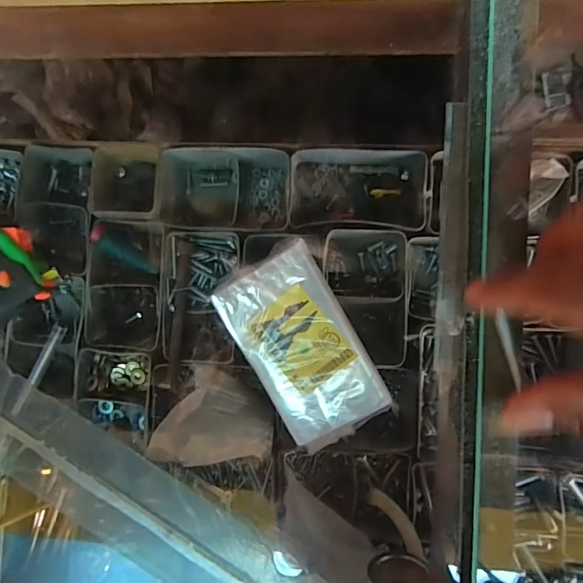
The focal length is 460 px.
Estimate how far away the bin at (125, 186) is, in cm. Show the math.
Opposite edges: (125, 143), (125, 218)
True size ≈ 6.0 cm
Apparent size = 218 - 143 = 75 px
Depth = focal length × true size / apparent size = 460 × 6.0 / 75 = 36.8 cm
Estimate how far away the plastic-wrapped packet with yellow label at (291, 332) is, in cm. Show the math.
Opposite edges: (253, 264), (352, 434)
True size ≈ 13.4 cm
Apparent size = √((352 - 253)² + (434 - 264)²) = 197 px
Depth = focal length × true size / apparent size = 460 × 13.4 / 197 = 31.3 cm
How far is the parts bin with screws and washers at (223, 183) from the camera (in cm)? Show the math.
Opposite edges: (157, 183), (289, 188)
True size ≈ 10.3 cm
Apparent size = √((289 - 157)² + (188 - 183)²) = 132 px
Depth = focal length × true size / apparent size = 460 × 10.3 / 132 = 35.9 cm
